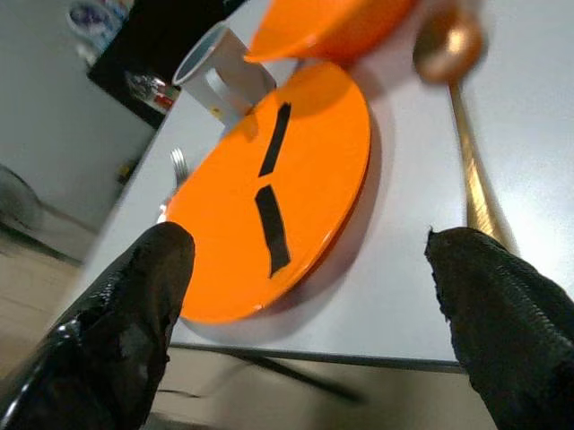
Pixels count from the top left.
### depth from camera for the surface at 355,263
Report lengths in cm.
The surface at 355,263 sits about 20.1 cm away.

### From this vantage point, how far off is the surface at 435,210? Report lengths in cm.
That's 18.4 cm.

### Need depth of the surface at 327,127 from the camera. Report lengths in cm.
The depth is 27.4 cm.

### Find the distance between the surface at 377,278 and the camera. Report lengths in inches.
The depth is 7.4 in.

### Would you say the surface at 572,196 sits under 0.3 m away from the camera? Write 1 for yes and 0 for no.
1

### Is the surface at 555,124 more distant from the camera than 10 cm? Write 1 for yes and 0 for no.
1

